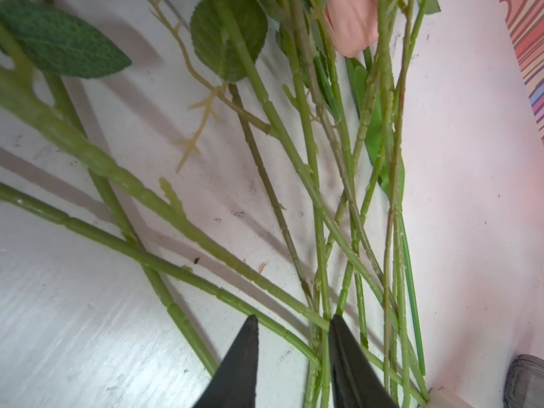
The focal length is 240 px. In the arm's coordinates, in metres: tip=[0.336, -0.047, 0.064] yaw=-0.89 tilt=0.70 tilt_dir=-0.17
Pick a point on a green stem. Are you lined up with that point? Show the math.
Green stem: at (193, 280)
Going straight down, the gripper lands at: (242, 285)
Gap right in the picture ~ -0.027 m
Gap up in the picture ~ 0.009 m
Picture right, in the arm's axes = (cos(yaw), sin(yaw)) = (cos(-0.89), sin(-0.89)) = (0.629, -0.777)
Picture up, in the arm's axes = (-sin(yaw), cos(yaw)) = (0.777, 0.629)
Move = gap right * picture right + gap up * picture up = -0.027 * (0.629, -0.777) + 0.009 * (0.777, 0.629) = (-0.010, 0.027) m
New position = tip + move = (0.336, -0.047) + (-0.010, 0.027) = (0.326, -0.020) m
Distance to move = sqrt((-0.010)**2 + 0.027**2) = 0.029 m
Lined up (within 0.02 m)? 0.029 >= 0.02, so no
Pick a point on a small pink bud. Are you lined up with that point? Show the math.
Small pink bud: at (352, 0)
Going straight down, the gripper lands at: (242, 285)
Gap right in the picture ~ 0.055 m
Gap up in the picture ~ 0.154 m
Picture right, in the arm's axes = (cos(yaw), sin(yaw)) = (cos(-0.89), sin(-0.89)) = (0.629, -0.777)
Picture up, in the arm's axes = (-sin(yaw), cos(yaw)) = (0.777, 0.629)
Move = gap right * picture right + gap up * picture up = 0.055 * (0.629, -0.777) + 0.154 * (0.777, 0.629) = (0.154, 0.054) m
New position = tip + move = (0.336, -0.047) + (0.154, 0.054) = (0.490, 0.007) m
Distance to move = sqrt(0.154**2 + 0.054**2) = 0.163 m
Lined up (within 0.02 m)? 0.163 >= 0.02, so no
